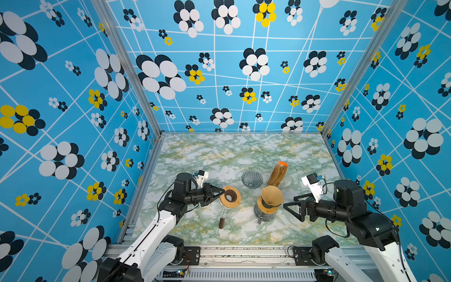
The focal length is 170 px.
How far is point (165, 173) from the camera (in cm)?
103.1
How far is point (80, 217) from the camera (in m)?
0.634
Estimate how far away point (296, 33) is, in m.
0.799
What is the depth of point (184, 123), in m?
1.213
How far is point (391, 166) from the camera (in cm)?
74.9
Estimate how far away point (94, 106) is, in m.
0.693
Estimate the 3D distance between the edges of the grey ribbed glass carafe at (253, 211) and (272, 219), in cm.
9.4
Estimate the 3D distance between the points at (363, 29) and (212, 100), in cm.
80.2
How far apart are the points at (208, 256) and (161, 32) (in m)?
1.033
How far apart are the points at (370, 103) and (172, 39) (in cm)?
101.1
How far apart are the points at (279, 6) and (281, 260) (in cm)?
108.3
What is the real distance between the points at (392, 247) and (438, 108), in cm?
50.3
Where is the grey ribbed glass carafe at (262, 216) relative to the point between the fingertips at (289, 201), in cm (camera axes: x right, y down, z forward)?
-7.5, 11.0, 14.4
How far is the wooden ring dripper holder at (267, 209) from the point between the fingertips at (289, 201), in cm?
16.5
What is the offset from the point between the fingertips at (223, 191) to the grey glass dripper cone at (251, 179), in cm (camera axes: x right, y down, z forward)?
14.5, -2.0, 18.3
